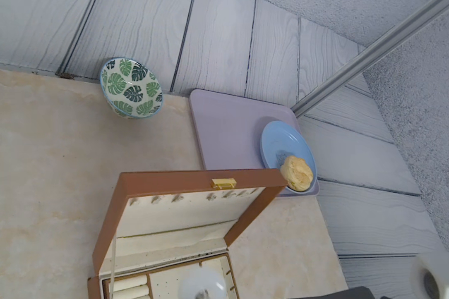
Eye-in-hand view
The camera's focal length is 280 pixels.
viewer distance to the brown jewelry box - 37.1 centimeters
viewer distance to the leaf-patterned bowl - 55.6 centimeters
width across the leaf-patterned bowl - 11.0 centimeters
